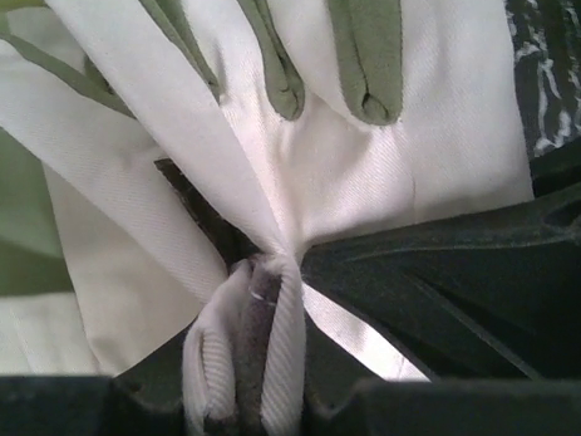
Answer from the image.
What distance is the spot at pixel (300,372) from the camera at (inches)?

3.2 in

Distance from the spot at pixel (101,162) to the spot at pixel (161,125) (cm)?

3.2 cm

